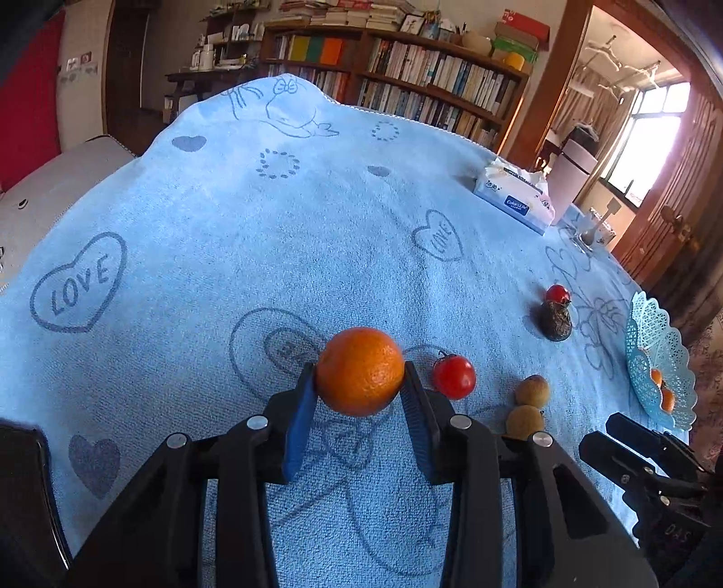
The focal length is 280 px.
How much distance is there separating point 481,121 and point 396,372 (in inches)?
51.76

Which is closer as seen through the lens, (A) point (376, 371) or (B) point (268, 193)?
(A) point (376, 371)

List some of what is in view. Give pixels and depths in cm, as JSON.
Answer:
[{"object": "blue-clothed tabletop", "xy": [271, 226], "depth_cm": 21.2}, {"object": "tomato", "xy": [454, 376], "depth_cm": 14.7}]

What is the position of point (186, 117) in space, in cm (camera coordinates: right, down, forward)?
(-19.3, -20.2, 21.7)

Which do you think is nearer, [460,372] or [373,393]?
[373,393]

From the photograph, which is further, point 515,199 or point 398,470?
point 515,199

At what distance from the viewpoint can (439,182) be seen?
0.35 meters

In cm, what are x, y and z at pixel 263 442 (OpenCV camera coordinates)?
(-2.8, 4.2, 7.0)

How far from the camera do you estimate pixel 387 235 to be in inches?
9.59

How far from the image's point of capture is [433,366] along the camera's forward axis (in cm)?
16.8

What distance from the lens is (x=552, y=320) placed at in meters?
0.21

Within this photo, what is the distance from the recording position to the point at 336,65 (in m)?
1.17

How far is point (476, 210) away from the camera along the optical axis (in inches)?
12.85

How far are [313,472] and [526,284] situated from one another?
0.27 m

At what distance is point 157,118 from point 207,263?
3763 mm

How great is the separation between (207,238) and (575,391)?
12.93 inches

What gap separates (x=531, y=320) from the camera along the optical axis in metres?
0.22

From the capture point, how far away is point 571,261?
329 mm
